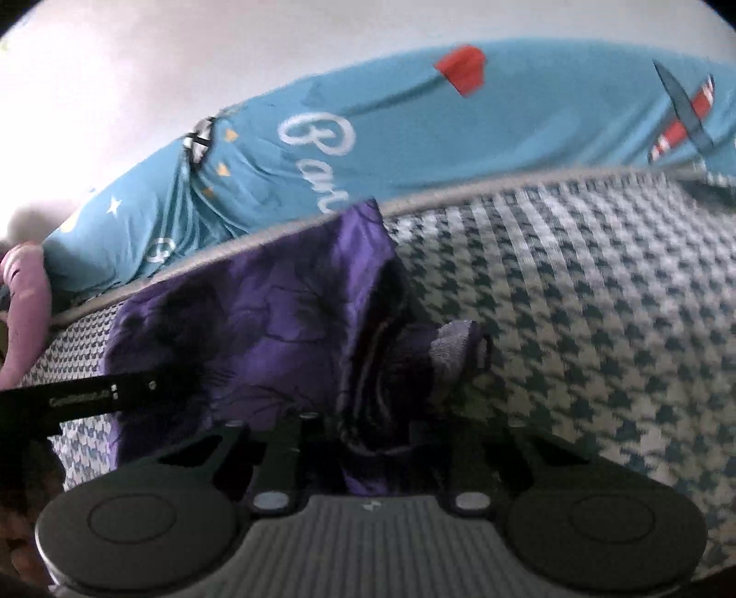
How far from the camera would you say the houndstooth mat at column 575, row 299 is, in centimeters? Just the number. 20.6
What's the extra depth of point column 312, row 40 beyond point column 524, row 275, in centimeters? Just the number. 9.6
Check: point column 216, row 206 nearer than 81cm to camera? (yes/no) Yes
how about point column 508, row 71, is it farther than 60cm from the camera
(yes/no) No
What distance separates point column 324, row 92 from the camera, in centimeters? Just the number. 31.4
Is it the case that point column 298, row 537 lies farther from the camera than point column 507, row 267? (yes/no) No
